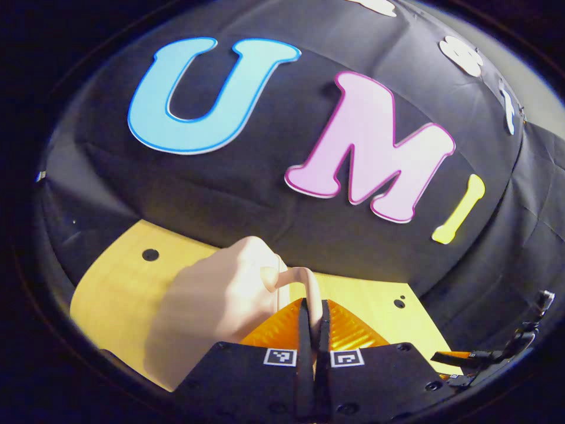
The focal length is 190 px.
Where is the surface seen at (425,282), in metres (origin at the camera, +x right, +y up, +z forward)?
(0.630, -0.375, 0.630)

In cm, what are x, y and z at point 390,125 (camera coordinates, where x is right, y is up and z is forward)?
(21.8, 21.6, 31.9)

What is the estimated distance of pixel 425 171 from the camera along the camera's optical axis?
36.6 centimetres

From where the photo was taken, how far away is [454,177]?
36.1 cm

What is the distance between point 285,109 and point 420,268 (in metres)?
0.762

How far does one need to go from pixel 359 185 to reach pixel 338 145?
0.119 meters

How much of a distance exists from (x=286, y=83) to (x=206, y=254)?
58.4 cm

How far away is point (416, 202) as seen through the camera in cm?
42.1

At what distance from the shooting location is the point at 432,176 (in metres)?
0.369

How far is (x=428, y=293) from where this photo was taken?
685 millimetres

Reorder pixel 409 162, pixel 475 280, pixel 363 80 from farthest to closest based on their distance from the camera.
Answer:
1. pixel 475 280
2. pixel 409 162
3. pixel 363 80

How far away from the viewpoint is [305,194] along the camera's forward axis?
1.435 ft

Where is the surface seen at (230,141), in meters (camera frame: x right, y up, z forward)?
(-0.114, 0.163, 0.363)

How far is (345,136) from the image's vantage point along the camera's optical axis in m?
0.348

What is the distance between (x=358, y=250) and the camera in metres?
0.535

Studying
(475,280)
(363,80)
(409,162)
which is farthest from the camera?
(475,280)

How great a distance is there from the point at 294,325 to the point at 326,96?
0.399 metres

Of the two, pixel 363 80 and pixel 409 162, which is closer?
pixel 363 80

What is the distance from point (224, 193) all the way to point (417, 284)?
0.861 m

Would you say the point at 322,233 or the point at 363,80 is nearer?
the point at 363,80

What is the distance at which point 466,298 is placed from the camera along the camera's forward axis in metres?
0.493

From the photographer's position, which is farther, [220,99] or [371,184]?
[371,184]

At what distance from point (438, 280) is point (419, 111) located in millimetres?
843
